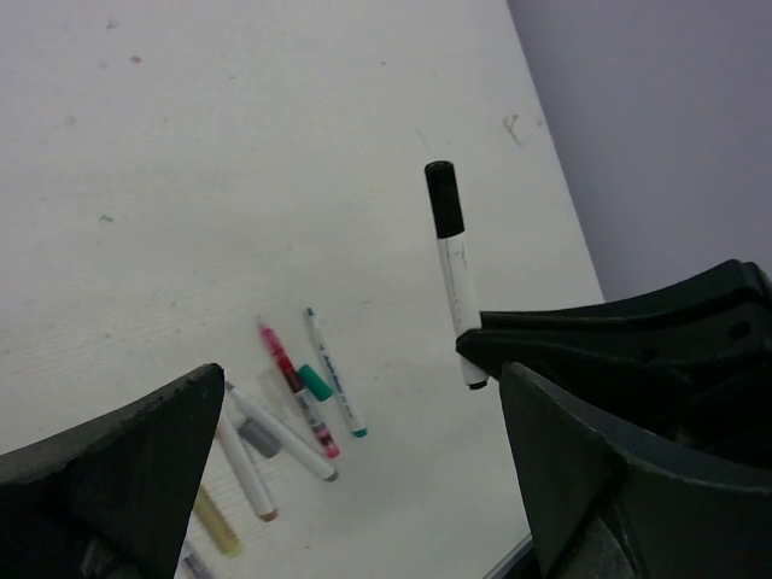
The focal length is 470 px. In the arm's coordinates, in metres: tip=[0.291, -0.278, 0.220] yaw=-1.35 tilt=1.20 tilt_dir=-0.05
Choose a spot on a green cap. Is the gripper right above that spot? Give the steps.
Green cap: at (317, 386)
Where the gripper would land: (197, 400)
Gap right in the picture: about 0.087 m
Gap up in the picture: about 0.013 m
Picture right, in the arm's axes = (cos(yaw), sin(yaw)) = (cos(-1.35), sin(-1.35)) = (0.219, -0.976)
Picture up, in the arm's axes = (-sin(yaw), cos(yaw)) = (0.976, 0.219)
Move = gap right * picture right + gap up * picture up = 0.087 * (0.219, -0.976) + 0.013 * (0.976, 0.219) = (0.032, -0.082) m
Goal = tip + move = (0.291, -0.278) + (0.032, -0.082) = (0.323, -0.360) m
Length of the move = sqrt(0.032^2 + (-0.082)^2) = 0.088 m
Lined up (within 0.02 m)? 0.088 >= 0.02, so no
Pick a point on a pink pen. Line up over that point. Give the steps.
Pink pen: at (269, 337)
Where the gripper would land: (197, 400)
Gap right in the picture: about 0.046 m
Gap up in the picture: about 0.048 m
Picture right, in the arm's axes = (cos(yaw), sin(yaw)) = (cos(-1.35), sin(-1.35)) = (0.219, -0.976)
Picture up, in the arm's axes = (-sin(yaw), cos(yaw)) = (0.976, 0.219)
Move = gap right * picture right + gap up * picture up = 0.046 * (0.219, -0.976) + 0.048 * (0.976, 0.219) = (0.057, -0.034) m
Goal = tip + move = (0.291, -0.278) + (0.057, -0.034) = (0.348, -0.312) m
Length of the move = sqrt(0.057^2 + (-0.034)^2) = 0.066 m
Lined up before moving (within 0.02 m)? 0.066 >= 0.02, so no
